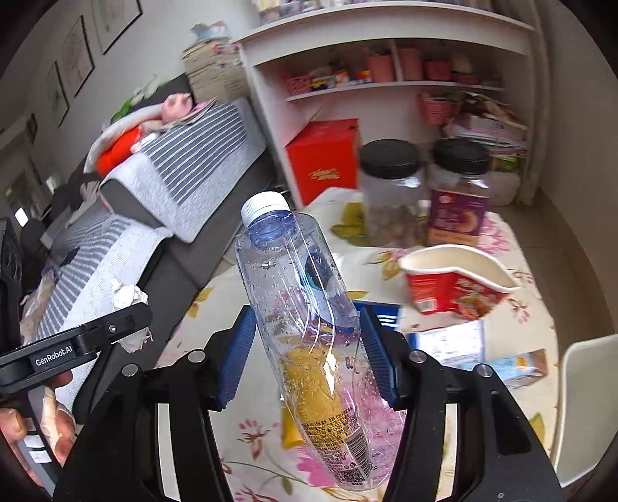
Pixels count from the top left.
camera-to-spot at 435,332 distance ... 232 mm
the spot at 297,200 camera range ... 1006 mm
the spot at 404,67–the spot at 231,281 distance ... 981 mm
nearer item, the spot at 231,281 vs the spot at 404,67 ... The spot at 231,281
